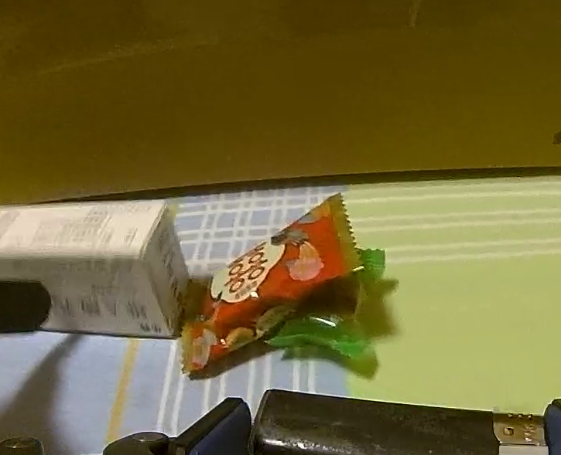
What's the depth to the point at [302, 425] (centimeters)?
14.2cm.

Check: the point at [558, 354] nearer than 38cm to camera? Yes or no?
Yes.

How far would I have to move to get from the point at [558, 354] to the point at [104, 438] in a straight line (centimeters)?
15.1cm.

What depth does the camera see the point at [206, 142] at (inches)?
9.3in.

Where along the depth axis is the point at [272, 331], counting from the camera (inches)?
7.1in.

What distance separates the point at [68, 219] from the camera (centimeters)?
19.9cm.

